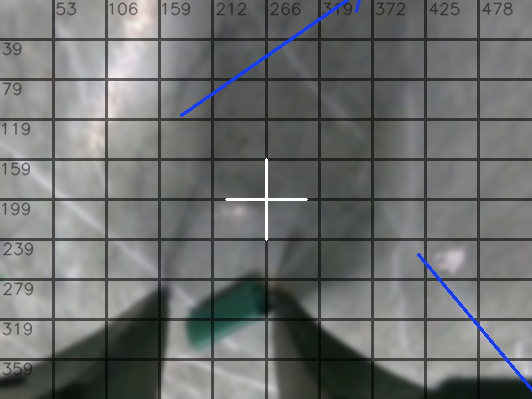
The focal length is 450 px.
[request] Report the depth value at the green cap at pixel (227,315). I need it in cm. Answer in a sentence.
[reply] In camera coordinates, the green cap at pixel (227,315) has a depth of 14.7 centimetres.
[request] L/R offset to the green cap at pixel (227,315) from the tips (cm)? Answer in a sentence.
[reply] Lining my fingers up with the green cap at pixel (227,315) takes a sideways move of 0.3 centimetres to the right.
